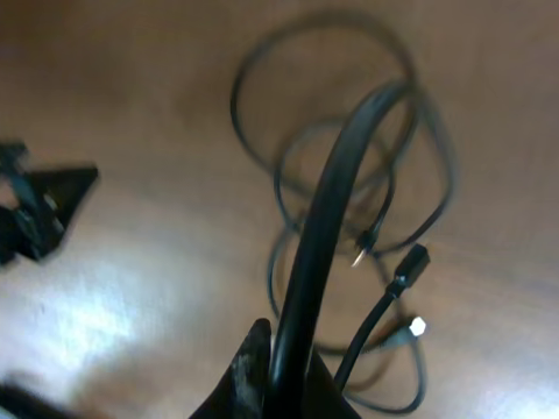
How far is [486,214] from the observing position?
1.020 feet

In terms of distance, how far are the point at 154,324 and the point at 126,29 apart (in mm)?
338

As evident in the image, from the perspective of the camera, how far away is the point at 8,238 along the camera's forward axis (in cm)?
26.0

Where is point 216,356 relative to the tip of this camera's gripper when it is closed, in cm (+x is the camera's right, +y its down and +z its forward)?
(-6.9, 12.4, 31.3)

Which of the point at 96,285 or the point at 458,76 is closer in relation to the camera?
the point at 458,76

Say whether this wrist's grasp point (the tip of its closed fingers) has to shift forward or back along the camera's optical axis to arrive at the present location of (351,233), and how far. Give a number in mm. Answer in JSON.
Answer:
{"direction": "forward", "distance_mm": 256}

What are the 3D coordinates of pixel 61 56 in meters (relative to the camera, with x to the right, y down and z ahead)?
(-0.269, -0.189, 0.463)

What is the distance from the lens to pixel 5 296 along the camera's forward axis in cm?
52.0

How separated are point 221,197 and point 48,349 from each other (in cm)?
33.0

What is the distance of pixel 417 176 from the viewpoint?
32.8 centimetres

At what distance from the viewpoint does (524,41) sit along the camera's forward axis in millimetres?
295

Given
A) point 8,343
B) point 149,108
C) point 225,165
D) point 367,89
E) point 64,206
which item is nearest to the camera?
point 64,206

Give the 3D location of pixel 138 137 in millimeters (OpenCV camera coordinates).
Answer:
(-160, -81, 429)

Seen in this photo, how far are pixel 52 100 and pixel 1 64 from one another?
0.351 feet

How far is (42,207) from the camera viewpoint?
26.1cm

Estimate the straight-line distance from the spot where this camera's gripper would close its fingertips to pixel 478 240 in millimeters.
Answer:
275

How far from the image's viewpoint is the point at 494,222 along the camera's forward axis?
1.014ft

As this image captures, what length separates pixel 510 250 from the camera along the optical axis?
0.306 meters

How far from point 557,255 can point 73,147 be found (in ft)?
1.684

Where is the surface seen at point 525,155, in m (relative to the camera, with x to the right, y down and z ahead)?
(0.197, -0.043, 0.299)

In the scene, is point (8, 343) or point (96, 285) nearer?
point (96, 285)

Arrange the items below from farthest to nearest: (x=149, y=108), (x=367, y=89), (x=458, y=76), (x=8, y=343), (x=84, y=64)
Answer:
(x=8, y=343) > (x=84, y=64) > (x=149, y=108) > (x=367, y=89) > (x=458, y=76)

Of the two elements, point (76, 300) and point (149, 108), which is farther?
point (76, 300)

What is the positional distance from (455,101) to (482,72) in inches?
1.18

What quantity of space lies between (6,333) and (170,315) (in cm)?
27.9

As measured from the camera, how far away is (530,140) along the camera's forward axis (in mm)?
297

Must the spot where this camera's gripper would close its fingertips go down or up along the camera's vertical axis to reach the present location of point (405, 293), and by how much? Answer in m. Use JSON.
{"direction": "down", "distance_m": 0.041}
